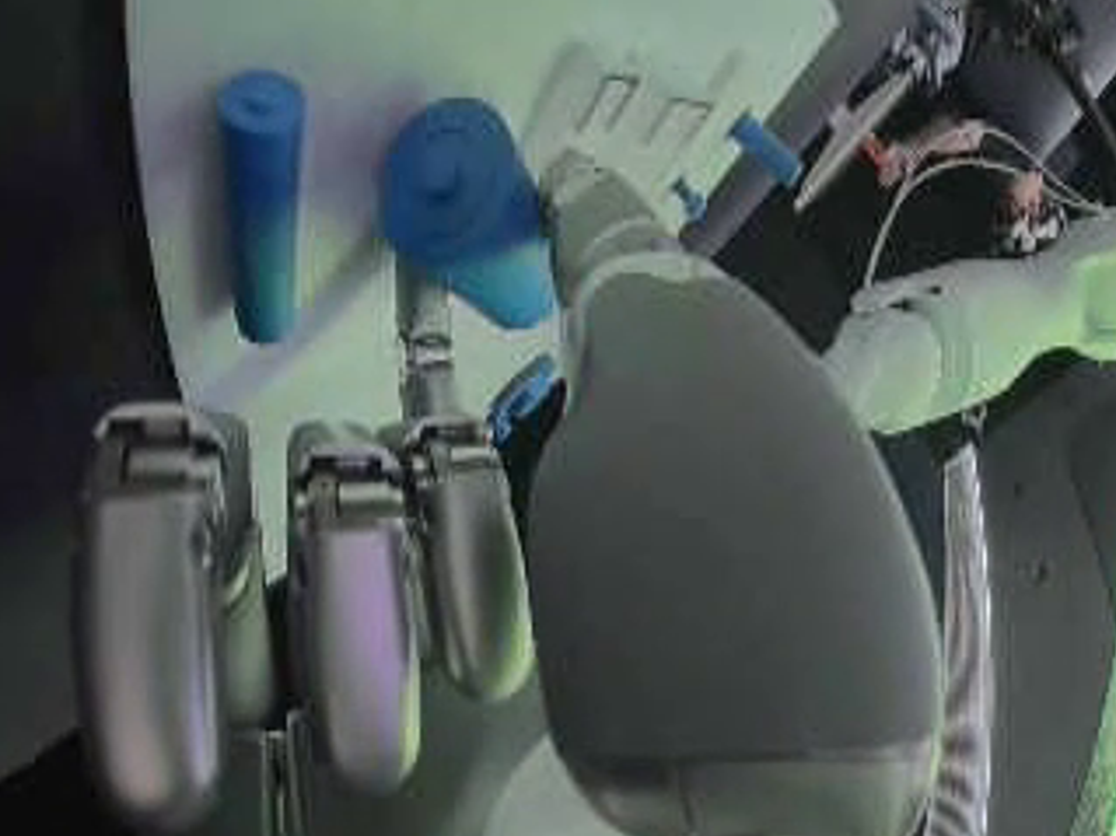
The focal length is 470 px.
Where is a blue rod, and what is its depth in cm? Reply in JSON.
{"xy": [260, 201], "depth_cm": 7.1}
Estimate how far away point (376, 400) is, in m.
0.206
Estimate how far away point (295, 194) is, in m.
0.077
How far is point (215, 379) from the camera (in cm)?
11.8
